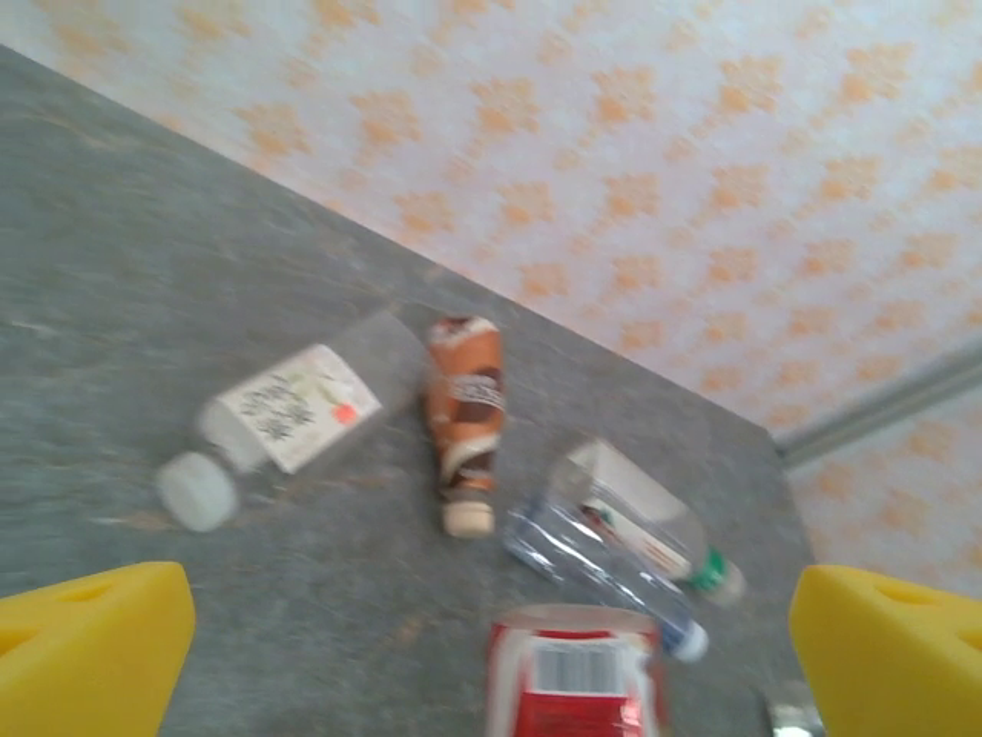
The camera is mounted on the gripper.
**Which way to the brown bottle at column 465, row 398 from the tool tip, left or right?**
left

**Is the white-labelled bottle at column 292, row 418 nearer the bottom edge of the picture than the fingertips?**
no

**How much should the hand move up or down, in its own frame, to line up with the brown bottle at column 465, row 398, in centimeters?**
down: 13.8

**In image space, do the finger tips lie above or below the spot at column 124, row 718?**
above

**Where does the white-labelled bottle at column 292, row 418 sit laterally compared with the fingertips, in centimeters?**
left: 11.4

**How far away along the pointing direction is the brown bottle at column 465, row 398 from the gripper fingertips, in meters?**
0.316

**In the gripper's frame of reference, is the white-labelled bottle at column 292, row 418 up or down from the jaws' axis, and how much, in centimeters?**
down: 10.3

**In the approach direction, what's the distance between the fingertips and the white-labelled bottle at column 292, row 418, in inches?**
9.0

